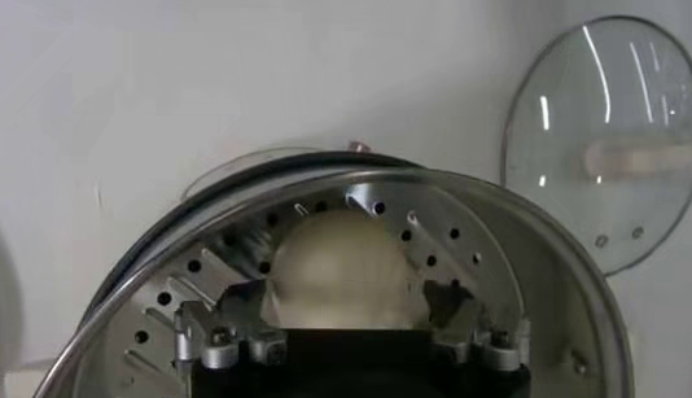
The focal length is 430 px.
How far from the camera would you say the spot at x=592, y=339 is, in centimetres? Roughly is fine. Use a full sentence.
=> From where the picture was taken, the spot at x=592, y=339 is about 24 centimetres away.
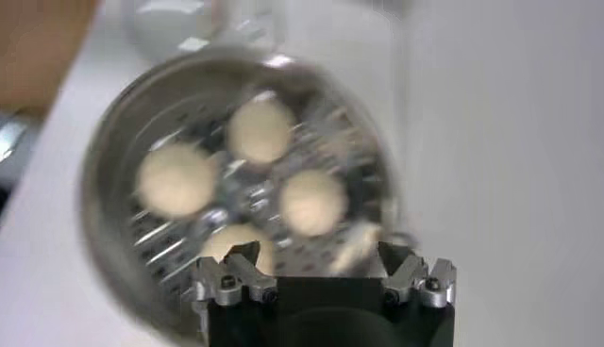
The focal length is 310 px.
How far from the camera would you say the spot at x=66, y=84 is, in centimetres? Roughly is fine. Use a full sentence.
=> From where the picture was taken, the spot at x=66, y=84 is about 48 centimetres away.
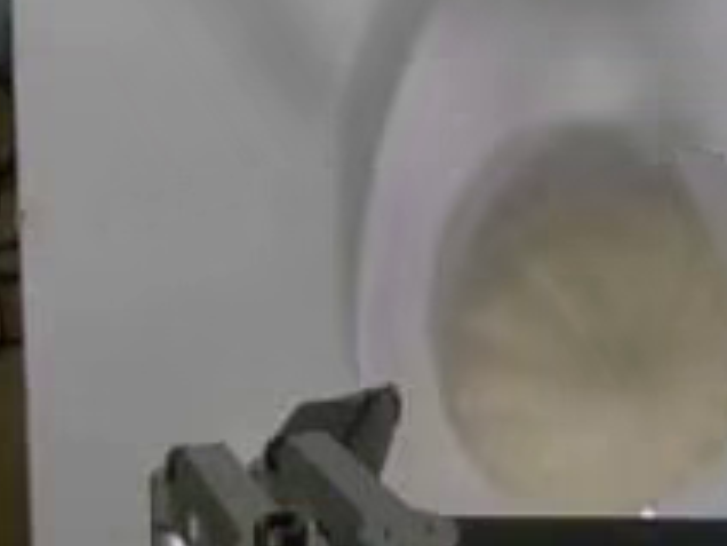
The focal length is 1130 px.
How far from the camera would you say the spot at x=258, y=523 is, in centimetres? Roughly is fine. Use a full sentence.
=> From where the picture was taken, the spot at x=258, y=523 is about 16 centimetres away.
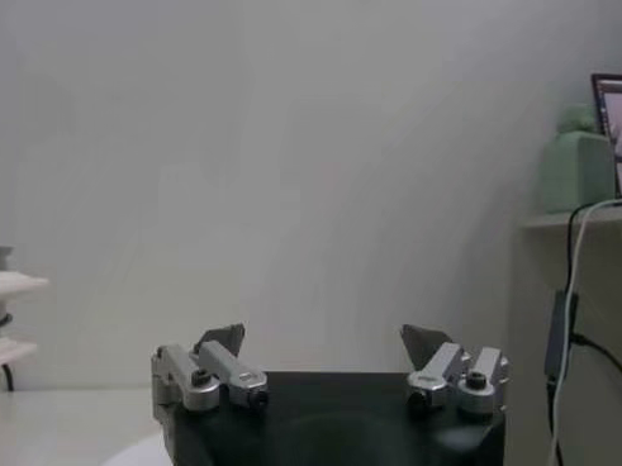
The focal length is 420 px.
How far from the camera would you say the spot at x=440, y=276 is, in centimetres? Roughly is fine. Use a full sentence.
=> From where the picture was taken, the spot at x=440, y=276 is about 74 centimetres away.
